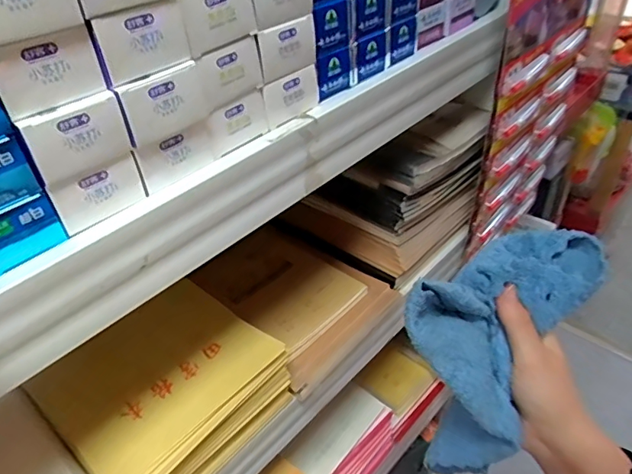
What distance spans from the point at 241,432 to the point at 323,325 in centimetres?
15.1

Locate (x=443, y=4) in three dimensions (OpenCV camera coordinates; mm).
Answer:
(124, -225, 485)

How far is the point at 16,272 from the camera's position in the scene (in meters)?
0.270

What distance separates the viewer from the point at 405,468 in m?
1.063

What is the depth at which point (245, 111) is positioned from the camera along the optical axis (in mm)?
349

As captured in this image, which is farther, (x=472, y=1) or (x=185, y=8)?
(x=472, y=1)

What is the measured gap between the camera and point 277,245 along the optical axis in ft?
2.196

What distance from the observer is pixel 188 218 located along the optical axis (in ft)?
1.083

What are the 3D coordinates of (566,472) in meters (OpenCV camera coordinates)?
(0.172, 0.161, 0.331)

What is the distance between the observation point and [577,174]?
135.9 centimetres

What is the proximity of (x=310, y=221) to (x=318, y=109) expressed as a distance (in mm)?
307

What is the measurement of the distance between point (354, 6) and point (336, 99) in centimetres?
7.3

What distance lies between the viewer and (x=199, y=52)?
30.6cm

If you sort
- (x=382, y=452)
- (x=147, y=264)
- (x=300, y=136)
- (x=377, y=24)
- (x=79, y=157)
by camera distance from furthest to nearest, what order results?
(x=382, y=452) → (x=377, y=24) → (x=300, y=136) → (x=147, y=264) → (x=79, y=157)

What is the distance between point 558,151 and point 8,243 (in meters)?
1.242

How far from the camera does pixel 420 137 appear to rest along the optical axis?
60.3cm

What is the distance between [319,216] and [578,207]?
1.509 metres

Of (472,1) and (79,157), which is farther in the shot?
(472,1)

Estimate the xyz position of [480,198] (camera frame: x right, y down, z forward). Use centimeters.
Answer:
(21.8, -5.0, 65.1)

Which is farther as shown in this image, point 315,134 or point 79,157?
point 315,134

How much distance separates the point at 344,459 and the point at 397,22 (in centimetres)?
62.1

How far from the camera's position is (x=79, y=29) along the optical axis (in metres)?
0.253

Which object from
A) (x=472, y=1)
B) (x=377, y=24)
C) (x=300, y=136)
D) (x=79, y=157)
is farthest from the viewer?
(x=472, y=1)
